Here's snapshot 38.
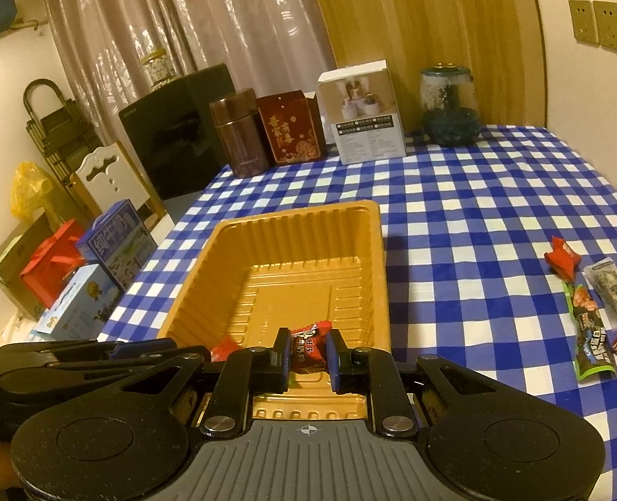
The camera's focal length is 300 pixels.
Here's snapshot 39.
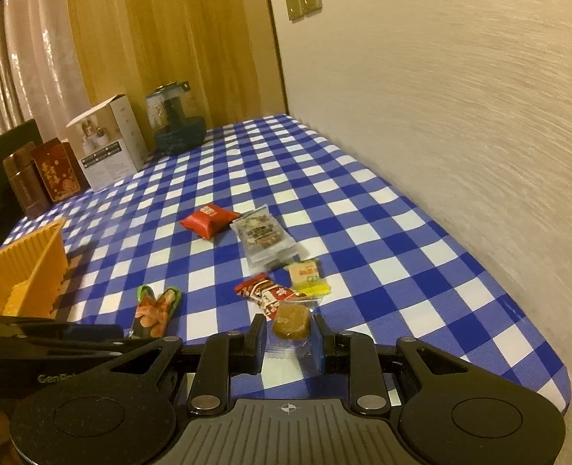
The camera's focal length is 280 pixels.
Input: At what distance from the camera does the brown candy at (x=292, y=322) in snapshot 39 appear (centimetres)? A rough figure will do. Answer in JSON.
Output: {"answer_cm": 13}
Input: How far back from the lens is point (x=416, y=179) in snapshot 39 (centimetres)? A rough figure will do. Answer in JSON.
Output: {"answer_cm": 29}
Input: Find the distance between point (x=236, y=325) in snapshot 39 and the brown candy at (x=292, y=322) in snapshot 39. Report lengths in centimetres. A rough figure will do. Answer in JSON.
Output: {"answer_cm": 9}
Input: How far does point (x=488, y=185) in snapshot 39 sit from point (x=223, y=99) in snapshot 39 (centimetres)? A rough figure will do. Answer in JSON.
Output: {"answer_cm": 66}
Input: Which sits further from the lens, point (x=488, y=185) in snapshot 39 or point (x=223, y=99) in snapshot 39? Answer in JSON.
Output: {"answer": "point (x=223, y=99) in snapshot 39"}
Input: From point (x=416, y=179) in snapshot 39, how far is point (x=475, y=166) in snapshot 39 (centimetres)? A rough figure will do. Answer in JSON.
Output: {"answer_cm": 10}
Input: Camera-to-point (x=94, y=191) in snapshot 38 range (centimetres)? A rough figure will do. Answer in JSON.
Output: {"answer_cm": 113}
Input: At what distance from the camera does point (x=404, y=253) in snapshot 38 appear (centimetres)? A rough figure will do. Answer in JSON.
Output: {"answer_cm": 36}
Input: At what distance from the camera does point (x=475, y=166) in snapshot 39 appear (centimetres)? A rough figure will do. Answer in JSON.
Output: {"answer_cm": 20}
